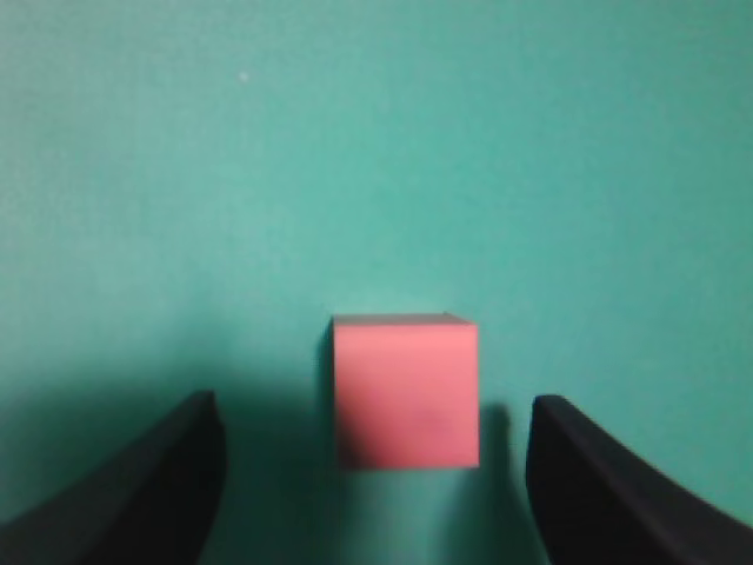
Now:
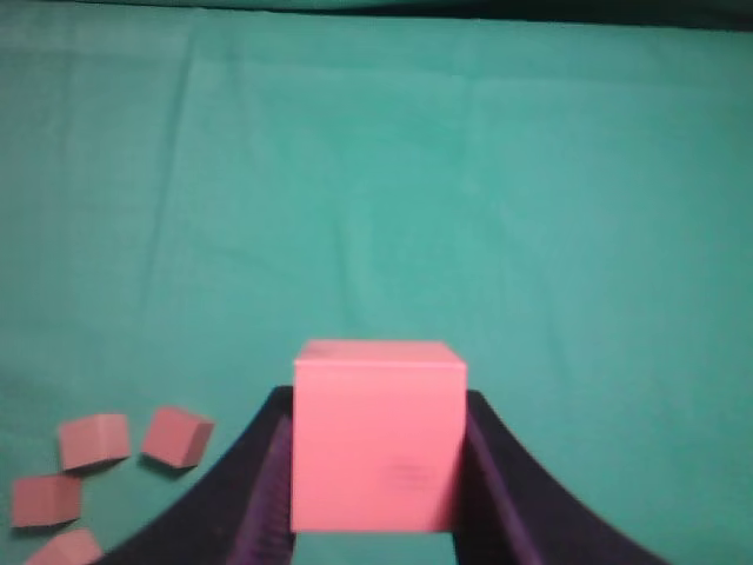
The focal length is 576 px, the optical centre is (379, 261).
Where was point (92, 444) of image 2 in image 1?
out of view
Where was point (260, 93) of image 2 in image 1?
out of view
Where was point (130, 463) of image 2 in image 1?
out of view
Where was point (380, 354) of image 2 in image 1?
moved
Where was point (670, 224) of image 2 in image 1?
[525, 94]
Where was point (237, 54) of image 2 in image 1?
out of view
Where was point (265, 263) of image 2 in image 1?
out of view
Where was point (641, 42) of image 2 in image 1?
out of view
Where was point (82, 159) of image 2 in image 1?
out of view
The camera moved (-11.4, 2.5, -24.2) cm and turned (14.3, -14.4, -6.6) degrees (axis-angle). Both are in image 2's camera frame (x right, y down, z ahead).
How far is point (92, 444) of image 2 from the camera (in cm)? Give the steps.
Same point in image 1: out of view, so can't triangulate
Depth: about 37.8 cm
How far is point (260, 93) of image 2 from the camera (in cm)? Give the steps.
Same point in image 1: out of view, so can't triangulate
Depth: about 46.3 cm
